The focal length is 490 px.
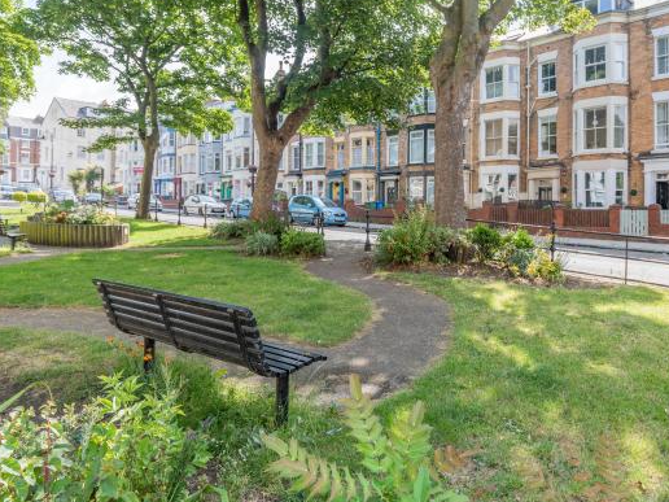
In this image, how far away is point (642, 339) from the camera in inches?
233

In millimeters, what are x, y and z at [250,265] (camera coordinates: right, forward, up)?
(-1973, 11772, -315)

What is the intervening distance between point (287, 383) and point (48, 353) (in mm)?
3039

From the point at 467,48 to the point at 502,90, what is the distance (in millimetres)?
19941

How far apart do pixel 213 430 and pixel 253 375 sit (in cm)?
134

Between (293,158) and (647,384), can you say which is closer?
(647,384)

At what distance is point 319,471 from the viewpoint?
1.77 meters

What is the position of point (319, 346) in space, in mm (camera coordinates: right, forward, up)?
(-171, 5865, -1112)

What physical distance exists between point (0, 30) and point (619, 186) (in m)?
29.0

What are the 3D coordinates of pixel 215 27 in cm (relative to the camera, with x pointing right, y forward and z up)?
(-549, 2235, 1034)

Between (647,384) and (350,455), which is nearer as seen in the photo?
(350,455)

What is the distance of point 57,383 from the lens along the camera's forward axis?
450 centimetres

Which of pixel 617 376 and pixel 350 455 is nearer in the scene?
pixel 350 455

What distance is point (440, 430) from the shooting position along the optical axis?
3.70 meters

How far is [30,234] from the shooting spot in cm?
1628

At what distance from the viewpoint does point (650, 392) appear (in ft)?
14.4

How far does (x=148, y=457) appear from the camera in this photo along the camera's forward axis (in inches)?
94.9

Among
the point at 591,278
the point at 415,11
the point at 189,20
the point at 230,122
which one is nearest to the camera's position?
the point at 591,278

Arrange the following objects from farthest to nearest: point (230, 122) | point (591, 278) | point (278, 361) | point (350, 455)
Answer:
point (230, 122) > point (591, 278) > point (278, 361) > point (350, 455)

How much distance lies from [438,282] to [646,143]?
20.6 m

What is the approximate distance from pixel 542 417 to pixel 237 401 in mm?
2435

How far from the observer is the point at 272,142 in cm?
1731

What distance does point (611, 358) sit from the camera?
17.2ft
